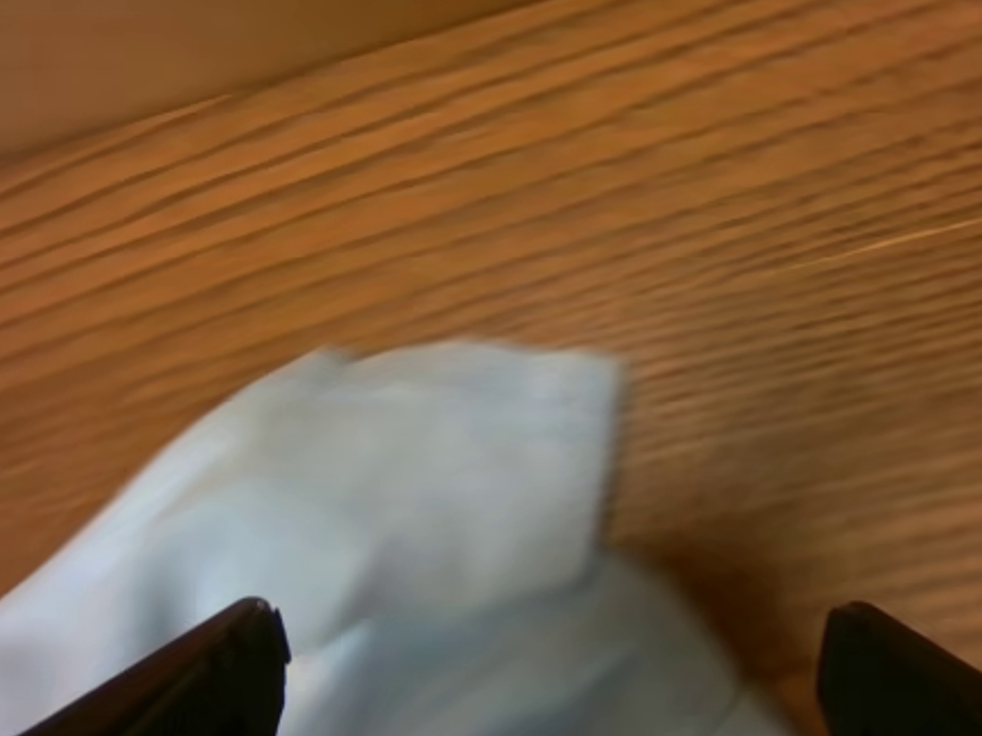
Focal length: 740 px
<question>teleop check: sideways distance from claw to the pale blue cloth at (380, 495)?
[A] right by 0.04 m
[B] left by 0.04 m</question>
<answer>[B] left by 0.04 m</answer>
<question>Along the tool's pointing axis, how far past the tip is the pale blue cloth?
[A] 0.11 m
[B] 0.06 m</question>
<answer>[B] 0.06 m</answer>
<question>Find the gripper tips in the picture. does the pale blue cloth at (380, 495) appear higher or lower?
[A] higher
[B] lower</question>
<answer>[A] higher</answer>
